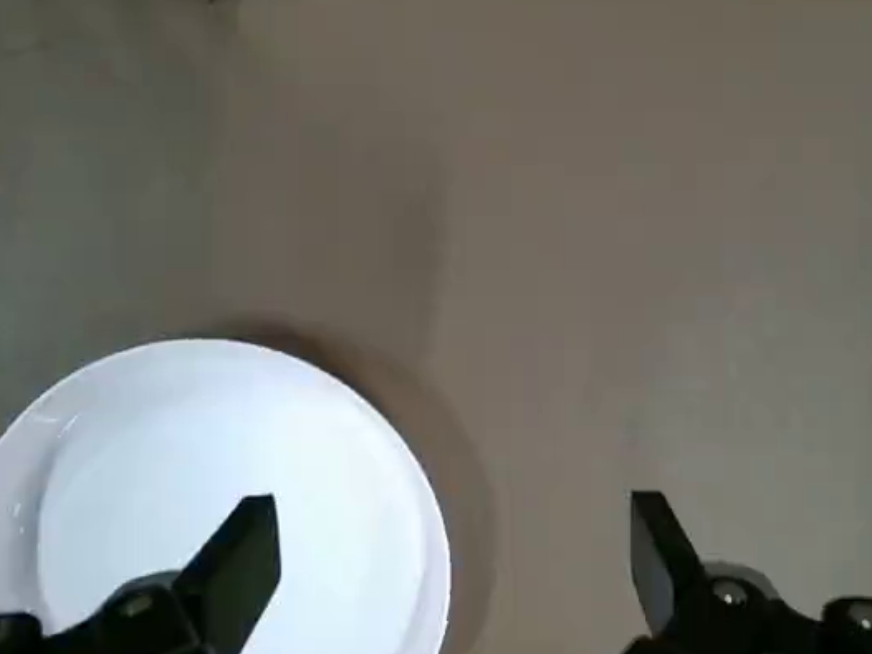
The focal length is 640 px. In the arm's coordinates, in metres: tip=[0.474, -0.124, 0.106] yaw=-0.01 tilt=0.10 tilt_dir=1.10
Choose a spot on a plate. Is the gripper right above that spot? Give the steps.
Plate: pixel (108, 482)
Going straight down, the gripper lands at: (464, 407)
Error right in the image ≈ -0.143 m
Error up in the image ≈ -0.028 m
Image right, in the arm's axes = (cos(yaw), sin(yaw)) = (cos(-0.01), sin(-0.01)) = (1.000, -0.010)
Image up, in the arm's axes = (-sin(yaw), cos(yaw)) = (0.010, 1.000)
Move = error right * image right + error up * image up = -0.143 * (1.000, -0.010) + (-0.028) * (0.010, 1.000) = (-0.143, -0.027) m
New position = tip + move = (0.474, -0.124) + (-0.143, -0.027) = (0.331, -0.151) m
Distance to move = sqrt((-0.143)^2 + (-0.027)^2) = 0.146 m
Lined up (within 0.02 m)? 0.146 >= 0.02, so no
